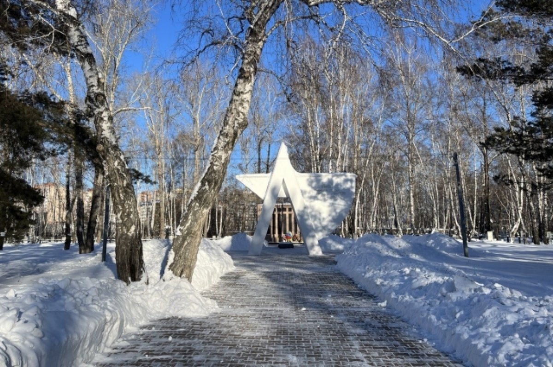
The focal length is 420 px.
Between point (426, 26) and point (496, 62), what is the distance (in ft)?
14.3

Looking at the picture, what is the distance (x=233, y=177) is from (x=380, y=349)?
39.1 meters

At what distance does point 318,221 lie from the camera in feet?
73.1

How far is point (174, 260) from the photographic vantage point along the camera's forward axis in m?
7.97

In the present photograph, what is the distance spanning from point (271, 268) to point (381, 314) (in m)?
7.57

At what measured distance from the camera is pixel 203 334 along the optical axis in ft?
18.0

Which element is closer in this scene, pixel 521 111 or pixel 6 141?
pixel 6 141

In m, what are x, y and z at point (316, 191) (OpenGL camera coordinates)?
(2.13, -0.44, -22.23)

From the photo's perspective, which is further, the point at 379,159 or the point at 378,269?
the point at 379,159

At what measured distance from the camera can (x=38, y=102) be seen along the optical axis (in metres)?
10.5

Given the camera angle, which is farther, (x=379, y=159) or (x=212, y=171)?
(x=379, y=159)

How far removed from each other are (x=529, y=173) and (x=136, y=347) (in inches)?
1705

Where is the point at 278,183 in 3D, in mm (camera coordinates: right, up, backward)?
(102, 23, -20781)

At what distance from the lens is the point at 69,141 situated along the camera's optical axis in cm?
1180

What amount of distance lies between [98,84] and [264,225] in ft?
44.8

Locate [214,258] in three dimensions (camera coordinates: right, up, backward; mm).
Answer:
(-1862, -2260, -12750)

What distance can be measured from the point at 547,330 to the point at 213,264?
8762mm

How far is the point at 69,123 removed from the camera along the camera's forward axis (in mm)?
12172

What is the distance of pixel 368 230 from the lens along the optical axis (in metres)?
43.2

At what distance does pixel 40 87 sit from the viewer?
10.2m

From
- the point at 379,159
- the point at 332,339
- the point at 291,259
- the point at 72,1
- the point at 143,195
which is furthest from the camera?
the point at 143,195

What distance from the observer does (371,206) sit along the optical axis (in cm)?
4656

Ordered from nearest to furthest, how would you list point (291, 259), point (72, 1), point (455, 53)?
point (455, 53)
point (72, 1)
point (291, 259)
